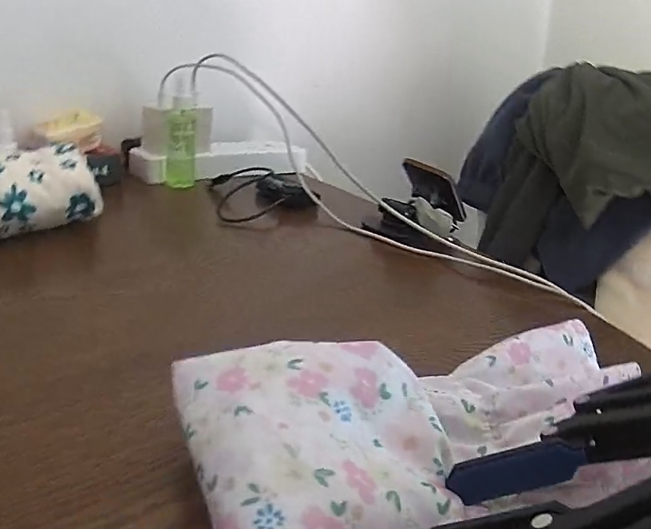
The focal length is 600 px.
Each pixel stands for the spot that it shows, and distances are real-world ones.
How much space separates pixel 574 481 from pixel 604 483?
0.044 ft

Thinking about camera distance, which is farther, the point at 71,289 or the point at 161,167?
the point at 161,167

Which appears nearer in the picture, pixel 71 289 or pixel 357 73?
pixel 71 289

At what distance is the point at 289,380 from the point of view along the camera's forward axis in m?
0.23

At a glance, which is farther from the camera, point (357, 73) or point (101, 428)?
point (357, 73)

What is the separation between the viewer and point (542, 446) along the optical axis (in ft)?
0.71

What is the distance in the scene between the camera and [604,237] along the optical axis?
742 mm

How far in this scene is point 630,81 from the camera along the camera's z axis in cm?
76.8

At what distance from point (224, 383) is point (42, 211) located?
0.31 metres

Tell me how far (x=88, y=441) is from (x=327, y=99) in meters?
0.76

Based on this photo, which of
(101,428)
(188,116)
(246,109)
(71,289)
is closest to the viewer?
(101,428)

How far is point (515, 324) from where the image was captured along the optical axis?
437 mm

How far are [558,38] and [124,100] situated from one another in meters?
0.97

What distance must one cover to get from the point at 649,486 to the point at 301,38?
0.81 metres

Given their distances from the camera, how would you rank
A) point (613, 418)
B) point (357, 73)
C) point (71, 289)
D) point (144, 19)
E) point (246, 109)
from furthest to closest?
point (357, 73) > point (246, 109) > point (144, 19) > point (71, 289) > point (613, 418)

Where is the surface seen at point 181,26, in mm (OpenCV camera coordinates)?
(-172, -320, 722)

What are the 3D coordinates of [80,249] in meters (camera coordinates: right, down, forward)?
(-0.192, -0.017, 0.446)

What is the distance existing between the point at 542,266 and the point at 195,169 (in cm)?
51.6

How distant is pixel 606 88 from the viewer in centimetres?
77.4

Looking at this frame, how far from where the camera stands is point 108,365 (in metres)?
0.30

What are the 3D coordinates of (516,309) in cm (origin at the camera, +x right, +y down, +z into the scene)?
(15.6, 3.1, 46.6)

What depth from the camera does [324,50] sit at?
0.88 metres

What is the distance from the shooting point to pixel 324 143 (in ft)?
3.01
